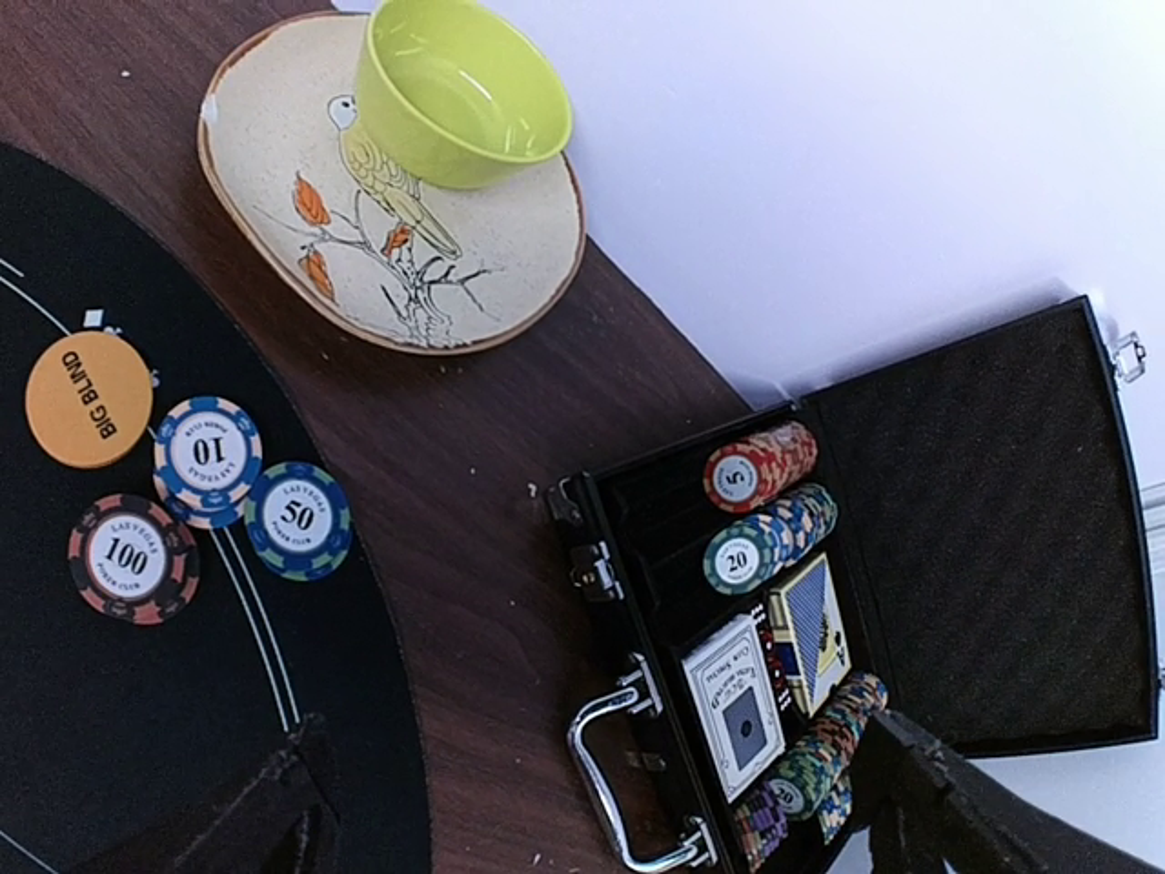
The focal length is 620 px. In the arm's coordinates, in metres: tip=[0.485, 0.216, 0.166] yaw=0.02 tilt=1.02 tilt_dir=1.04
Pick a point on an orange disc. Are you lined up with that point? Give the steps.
Orange disc: pixel (91, 383)
Going straight down, the gripper lands at: (338, 707)
Error right in the picture ≈ -0.109 m
Error up in the picture ≈ 0.096 m
Picture right, in the arm's axes = (cos(yaw), sin(yaw)) = (cos(0.02), sin(0.02)) = (1.000, 0.020)
Picture up, in the arm's axes = (-sin(yaw), cos(yaw)) = (-0.020, 1.000)
Move = error right × picture right + error up × picture up = -0.109 × (1.000, 0.020) + 0.096 × (-0.020, 1.000) = (-0.111, 0.094) m
Goal = tip + move = (0.485, 0.216) + (-0.111, 0.094) = (0.374, 0.310) m
Length of the move = √((-0.111)² + 0.094²) = 0.145 m
Lined up (within 0.02 m)? 0.145 ≥ 0.02, so no
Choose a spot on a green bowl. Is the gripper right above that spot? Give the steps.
Green bowl: pixel (459, 99)
Going straight down, the gripper lands at: (338, 707)
Error right in the picture ≈ 0.005 m
Error up in the picture ≈ 0.288 m
Picture right, in the arm's axes = (cos(yaw), sin(yaw)) = (cos(0.02), sin(0.02)) = (1.000, 0.020)
Picture up, in the arm's axes = (-sin(yaw), cos(yaw)) = (-0.020, 1.000)
Move = error right × picture right + error up × picture up = 0.005 × (1.000, 0.020) + 0.288 × (-0.020, 1.000) = (-0.001, 0.288) m
Goal = tip + move = (0.485, 0.216) + (-0.001, 0.288) = (0.484, 0.504) m
Length of the move = √((-0.001)² + 0.288²) = 0.288 m
Lined up (within 0.02 m)? 0.288 ≥ 0.02, so no
